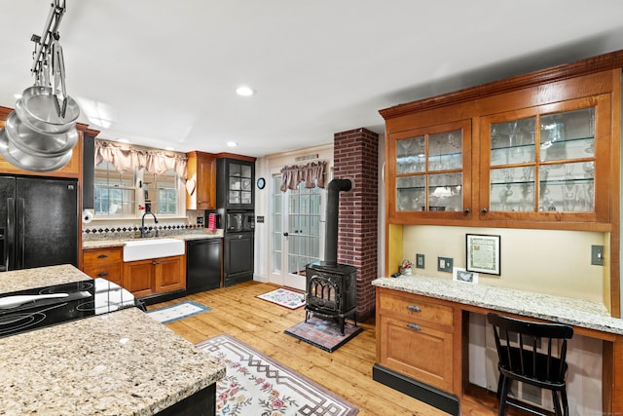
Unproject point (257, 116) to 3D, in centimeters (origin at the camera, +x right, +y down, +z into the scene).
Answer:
(-60, -102, 317)

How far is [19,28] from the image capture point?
1608 mm

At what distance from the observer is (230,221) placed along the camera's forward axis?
207 inches

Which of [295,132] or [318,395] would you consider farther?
[295,132]

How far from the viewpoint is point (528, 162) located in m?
1.97

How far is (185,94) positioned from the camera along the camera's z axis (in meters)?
2.57

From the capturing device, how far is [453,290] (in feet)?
7.08

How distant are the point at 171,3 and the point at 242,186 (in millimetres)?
4195

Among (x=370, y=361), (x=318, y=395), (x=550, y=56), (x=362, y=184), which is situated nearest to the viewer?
(x=550, y=56)

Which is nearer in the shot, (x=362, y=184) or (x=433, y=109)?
(x=433, y=109)

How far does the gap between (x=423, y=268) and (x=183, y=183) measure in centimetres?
439

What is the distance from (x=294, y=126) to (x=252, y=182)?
2375mm

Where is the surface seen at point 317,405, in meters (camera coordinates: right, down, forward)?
(0.05, 1.48, 2.12)

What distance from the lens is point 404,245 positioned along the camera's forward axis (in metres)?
2.78

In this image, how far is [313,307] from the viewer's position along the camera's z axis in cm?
344

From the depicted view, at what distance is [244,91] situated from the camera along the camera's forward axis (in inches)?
97.7

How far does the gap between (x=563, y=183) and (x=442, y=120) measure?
915 mm

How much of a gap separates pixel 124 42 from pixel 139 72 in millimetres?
417

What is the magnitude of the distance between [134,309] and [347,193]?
2.77 m

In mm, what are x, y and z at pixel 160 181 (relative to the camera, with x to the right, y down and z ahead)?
(-2648, -460, 4953)

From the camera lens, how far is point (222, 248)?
204 inches

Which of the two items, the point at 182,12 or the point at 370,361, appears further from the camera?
the point at 370,361

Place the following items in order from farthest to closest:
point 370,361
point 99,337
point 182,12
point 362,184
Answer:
1. point 362,184
2. point 370,361
3. point 182,12
4. point 99,337
